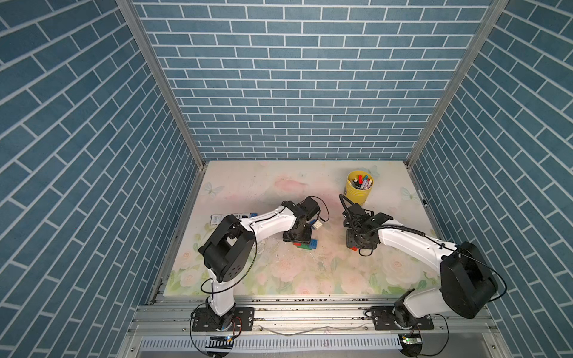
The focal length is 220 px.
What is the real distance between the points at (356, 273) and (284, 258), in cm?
28.8
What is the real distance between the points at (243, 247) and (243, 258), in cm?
3.1
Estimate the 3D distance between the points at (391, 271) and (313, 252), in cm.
31.4
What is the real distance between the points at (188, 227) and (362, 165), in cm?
94.0
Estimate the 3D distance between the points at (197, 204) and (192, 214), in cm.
6.0
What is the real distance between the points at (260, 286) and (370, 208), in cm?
59.6
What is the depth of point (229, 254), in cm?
48.8
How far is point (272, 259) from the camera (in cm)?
88.8
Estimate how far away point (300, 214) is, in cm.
65.7
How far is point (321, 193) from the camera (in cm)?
111.2
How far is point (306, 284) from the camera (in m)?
0.829
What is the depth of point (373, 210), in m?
1.047
